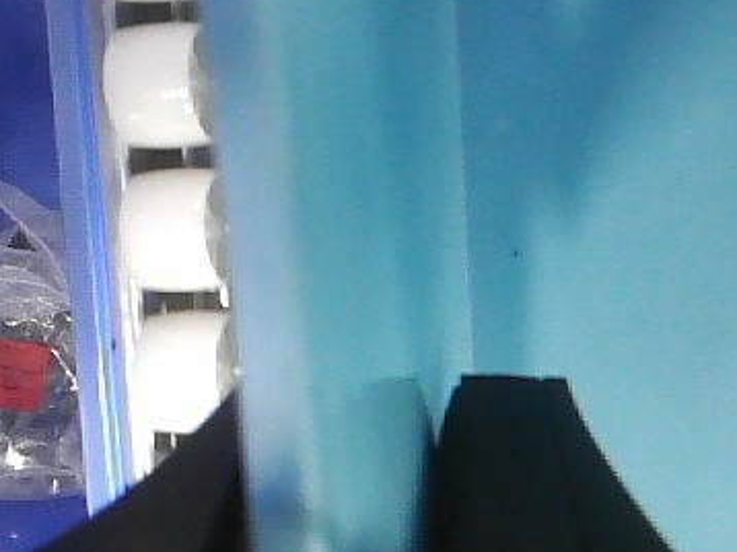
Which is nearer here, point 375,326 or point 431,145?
point 375,326

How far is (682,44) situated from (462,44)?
39 millimetres

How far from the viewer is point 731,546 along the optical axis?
190mm

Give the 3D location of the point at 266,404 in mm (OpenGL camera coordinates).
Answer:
(-7, -9, -74)

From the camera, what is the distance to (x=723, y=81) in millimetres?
175

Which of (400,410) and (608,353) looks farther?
(608,353)

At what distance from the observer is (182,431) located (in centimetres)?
23.9

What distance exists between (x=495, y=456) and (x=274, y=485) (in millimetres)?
31

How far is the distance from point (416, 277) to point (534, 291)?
65 millimetres

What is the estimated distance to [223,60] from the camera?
6.9 centimetres

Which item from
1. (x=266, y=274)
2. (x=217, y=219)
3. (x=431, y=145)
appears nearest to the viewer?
(x=266, y=274)

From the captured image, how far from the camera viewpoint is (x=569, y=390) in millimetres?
115

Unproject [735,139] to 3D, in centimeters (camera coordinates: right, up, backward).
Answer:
(6.4, 2.4, -17.6)

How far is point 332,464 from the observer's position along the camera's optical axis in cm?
7.6

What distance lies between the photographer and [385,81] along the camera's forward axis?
4.49 inches

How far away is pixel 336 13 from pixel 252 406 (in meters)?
0.04

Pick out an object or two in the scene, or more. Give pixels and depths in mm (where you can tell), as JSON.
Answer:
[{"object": "red label", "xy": [13, 371]}, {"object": "blue box", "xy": [353, 186], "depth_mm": 93}]

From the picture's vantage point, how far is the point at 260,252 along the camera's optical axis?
0.07 m
